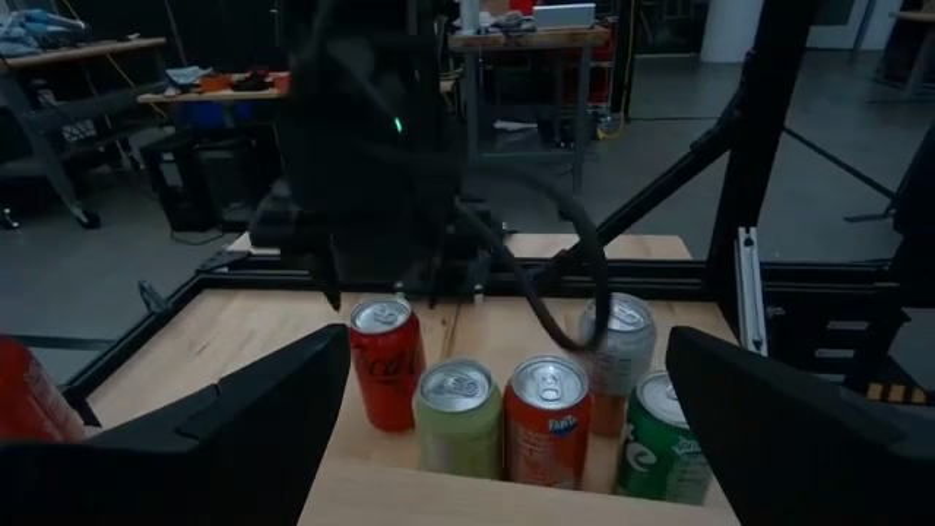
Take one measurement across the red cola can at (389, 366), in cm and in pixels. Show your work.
Physical size ~ 12.5 cm
Edges: (380, 300), (399, 430)
Apparent size = sqrt((399 - 380)**2 + (430 - 300)**2) = 131 px
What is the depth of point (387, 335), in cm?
39.0
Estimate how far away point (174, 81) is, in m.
2.63
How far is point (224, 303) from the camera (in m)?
0.65
